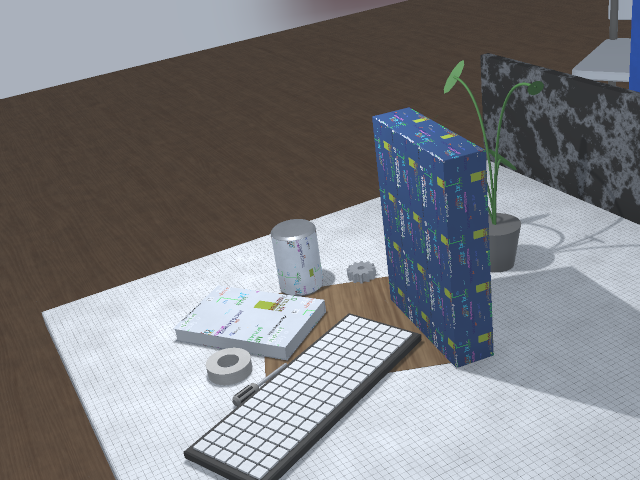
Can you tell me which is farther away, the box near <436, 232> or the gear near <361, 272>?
The gear, it's more distant.
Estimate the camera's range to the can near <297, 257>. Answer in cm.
Looks like 134 cm.
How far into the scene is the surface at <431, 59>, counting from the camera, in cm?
Roughly 478 cm.
